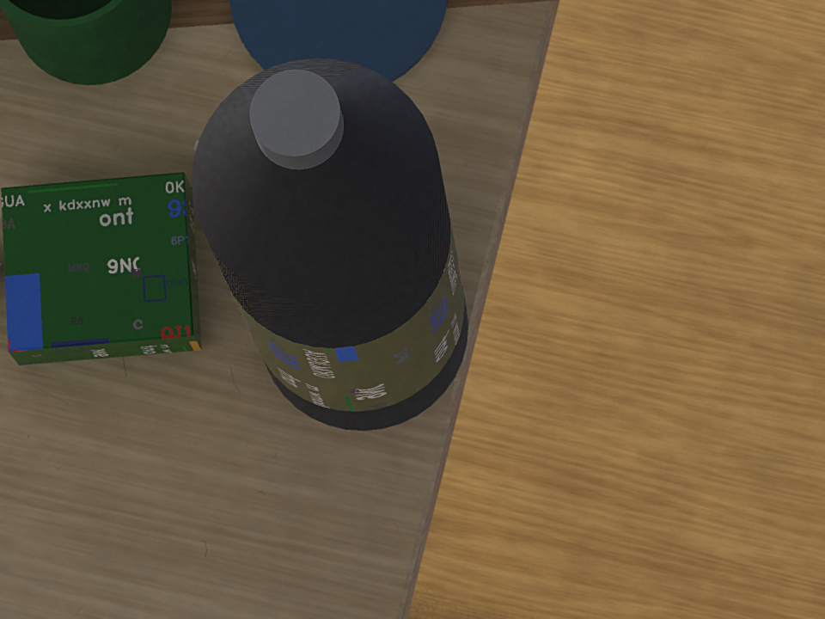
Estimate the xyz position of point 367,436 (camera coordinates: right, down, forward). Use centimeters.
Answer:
(-1.9, 5.3, 139.2)

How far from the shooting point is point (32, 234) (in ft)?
4.569

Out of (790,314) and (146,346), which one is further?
(790,314)

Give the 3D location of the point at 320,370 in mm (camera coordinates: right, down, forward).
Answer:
(-35, 24, 1284)

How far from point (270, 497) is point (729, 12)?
1015 millimetres

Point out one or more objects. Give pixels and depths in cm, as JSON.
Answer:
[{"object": "box", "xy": [100, 269], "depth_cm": 138.7}]

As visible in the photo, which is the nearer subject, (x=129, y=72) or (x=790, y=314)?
(x=129, y=72)

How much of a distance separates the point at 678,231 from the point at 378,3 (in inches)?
34.71

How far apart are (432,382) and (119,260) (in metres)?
0.142

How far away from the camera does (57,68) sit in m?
1.418

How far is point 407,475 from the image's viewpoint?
1388 mm

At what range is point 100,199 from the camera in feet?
4.575

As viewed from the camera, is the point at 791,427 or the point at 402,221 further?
the point at 791,427

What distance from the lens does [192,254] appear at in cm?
140.2

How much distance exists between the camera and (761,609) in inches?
87.55

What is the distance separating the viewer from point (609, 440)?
88.84 inches

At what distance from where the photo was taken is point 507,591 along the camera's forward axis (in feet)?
7.338

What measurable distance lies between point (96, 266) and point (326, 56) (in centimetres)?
13.7
